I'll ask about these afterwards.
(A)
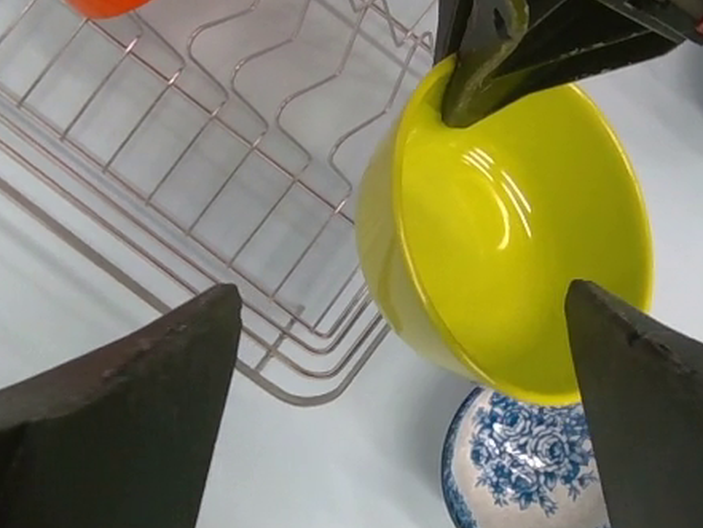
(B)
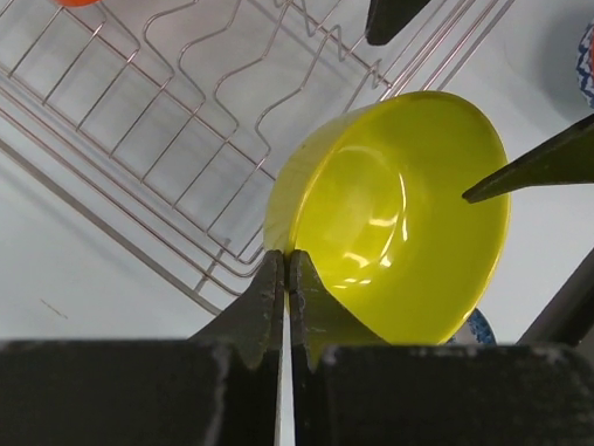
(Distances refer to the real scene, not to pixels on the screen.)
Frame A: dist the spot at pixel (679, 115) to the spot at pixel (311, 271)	0.26 m
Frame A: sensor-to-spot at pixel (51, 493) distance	0.07 m
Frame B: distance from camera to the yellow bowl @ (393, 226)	0.22 m
